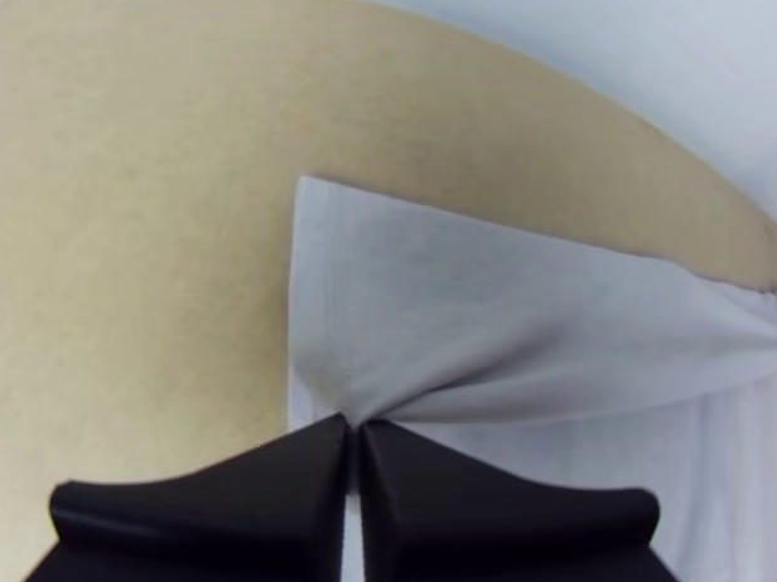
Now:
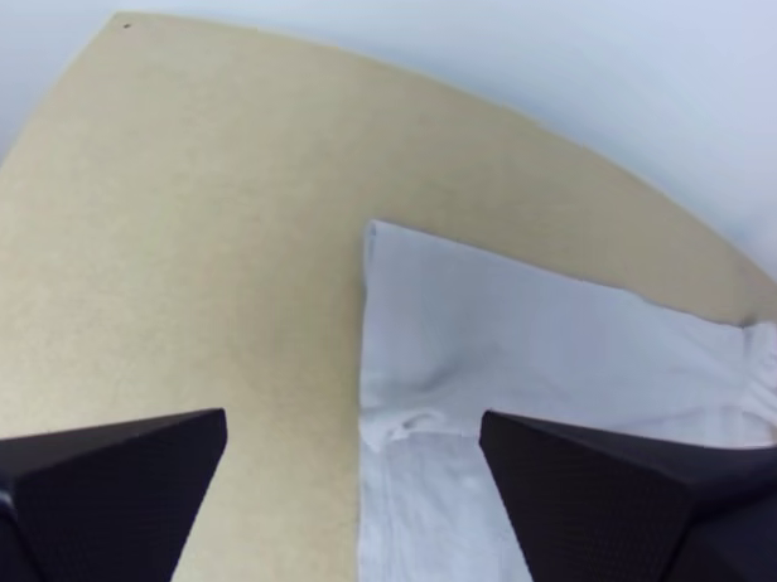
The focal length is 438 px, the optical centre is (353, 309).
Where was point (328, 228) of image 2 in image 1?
[243, 207]
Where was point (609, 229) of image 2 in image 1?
[623, 183]
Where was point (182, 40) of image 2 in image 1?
[81, 1]
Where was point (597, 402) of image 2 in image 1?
[620, 410]
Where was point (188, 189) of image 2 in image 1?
[64, 178]
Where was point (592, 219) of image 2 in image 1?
[602, 171]
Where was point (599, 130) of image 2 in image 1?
[601, 65]
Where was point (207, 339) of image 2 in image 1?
[84, 380]
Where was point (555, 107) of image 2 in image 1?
[547, 39]
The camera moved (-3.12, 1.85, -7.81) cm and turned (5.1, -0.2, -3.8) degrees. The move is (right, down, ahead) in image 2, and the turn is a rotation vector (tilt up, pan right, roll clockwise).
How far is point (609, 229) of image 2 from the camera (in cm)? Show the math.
Same point in image 1: (623, 183)
Lens distortion: too large to triangulate
Depth by eye ≈ 37.7 cm
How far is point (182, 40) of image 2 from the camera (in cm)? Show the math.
Same point in image 1: (81, 1)
Lens distortion: too large to triangulate
Depth by eye ≈ 30.5 cm
